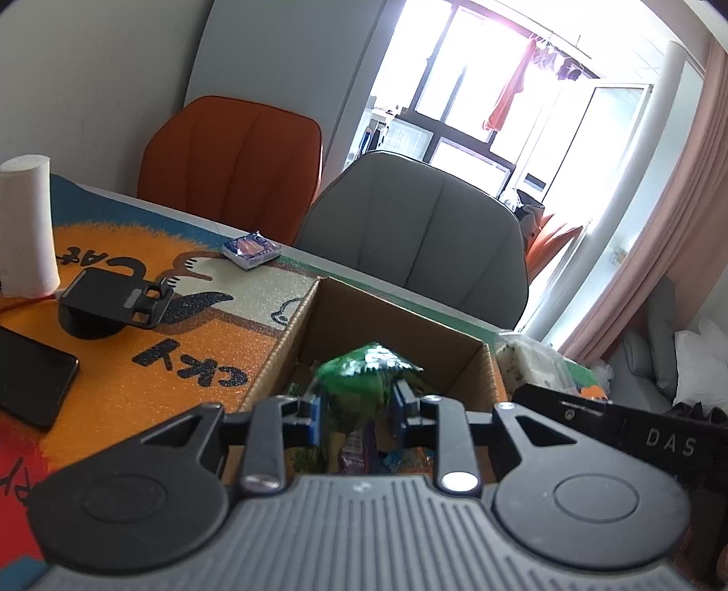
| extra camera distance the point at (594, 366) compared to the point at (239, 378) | 1.4 m. |
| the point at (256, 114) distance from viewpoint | 0.7 m. |
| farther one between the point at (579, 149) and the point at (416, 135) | The point at (416, 135). |
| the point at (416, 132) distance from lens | 2.7 m. |
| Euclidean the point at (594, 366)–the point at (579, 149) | 1.5 m. |
